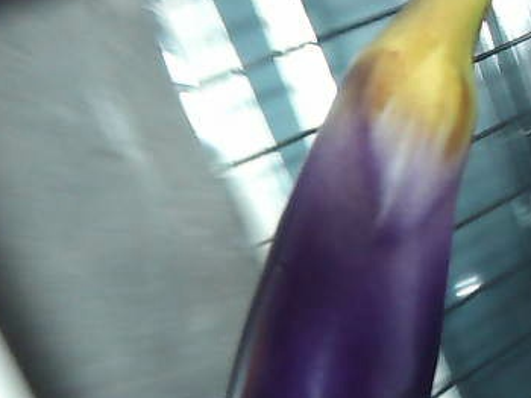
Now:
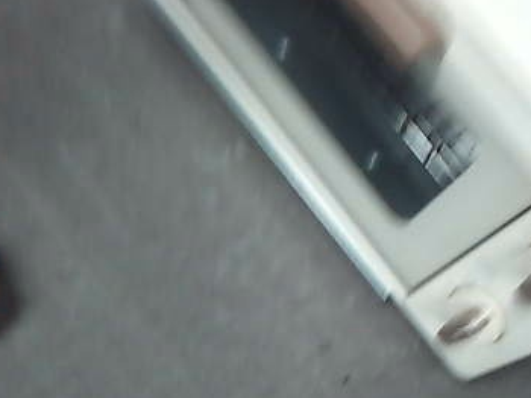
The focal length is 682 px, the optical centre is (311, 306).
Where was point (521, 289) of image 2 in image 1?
out of view
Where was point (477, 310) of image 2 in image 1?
out of view
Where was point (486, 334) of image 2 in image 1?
out of view
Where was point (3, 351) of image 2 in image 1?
out of view
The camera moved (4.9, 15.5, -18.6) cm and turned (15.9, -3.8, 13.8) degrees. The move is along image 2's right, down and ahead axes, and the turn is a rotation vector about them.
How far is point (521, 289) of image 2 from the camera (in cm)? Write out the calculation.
In image 1: out of view, so can't triangulate
Depth ≈ 34.8 cm
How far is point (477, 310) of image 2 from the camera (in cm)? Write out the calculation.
In image 1: out of view, so can't triangulate
Depth ≈ 37.3 cm
